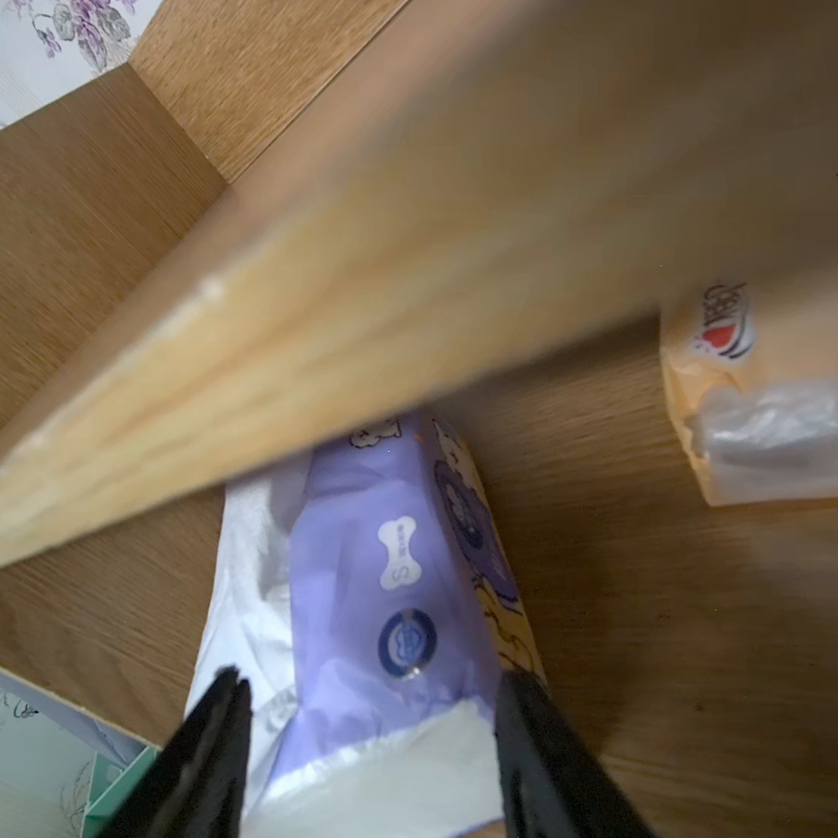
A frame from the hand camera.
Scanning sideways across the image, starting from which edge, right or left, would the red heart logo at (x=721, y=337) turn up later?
Left.
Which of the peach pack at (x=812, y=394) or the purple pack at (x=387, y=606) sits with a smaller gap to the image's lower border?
The purple pack.
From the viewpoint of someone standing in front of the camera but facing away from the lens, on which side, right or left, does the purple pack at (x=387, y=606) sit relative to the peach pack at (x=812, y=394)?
Left.
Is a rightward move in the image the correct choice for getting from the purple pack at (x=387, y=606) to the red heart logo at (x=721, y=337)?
Yes.
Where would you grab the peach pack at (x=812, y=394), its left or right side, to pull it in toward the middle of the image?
Left.
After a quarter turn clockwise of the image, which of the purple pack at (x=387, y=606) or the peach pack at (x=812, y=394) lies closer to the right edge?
The peach pack.
